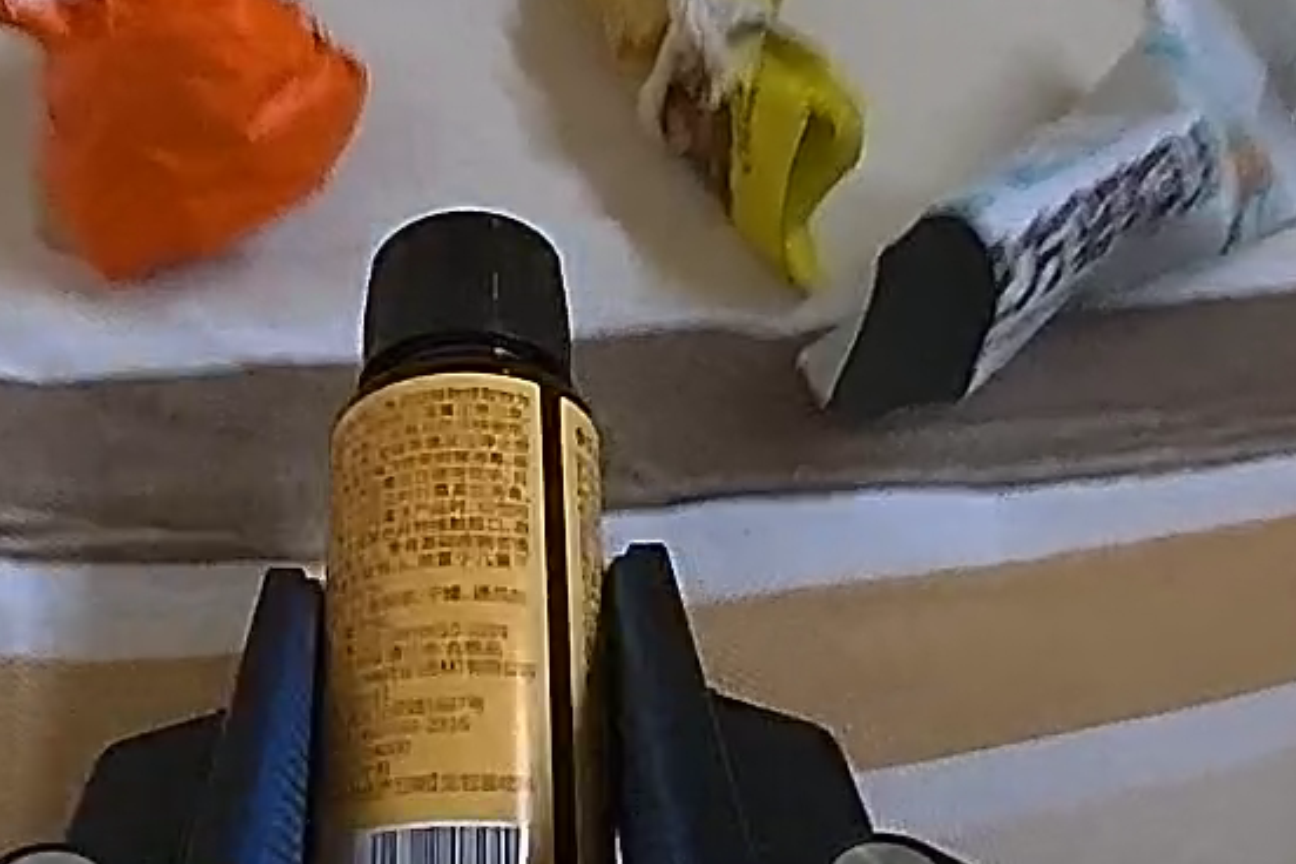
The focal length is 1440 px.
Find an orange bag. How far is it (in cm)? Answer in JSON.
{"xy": [200, 104], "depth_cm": 16.9}
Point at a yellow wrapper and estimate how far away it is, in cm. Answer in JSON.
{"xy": [747, 104], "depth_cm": 18.5}
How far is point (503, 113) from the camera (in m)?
0.210
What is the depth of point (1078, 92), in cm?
21.9
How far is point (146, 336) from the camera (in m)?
0.179
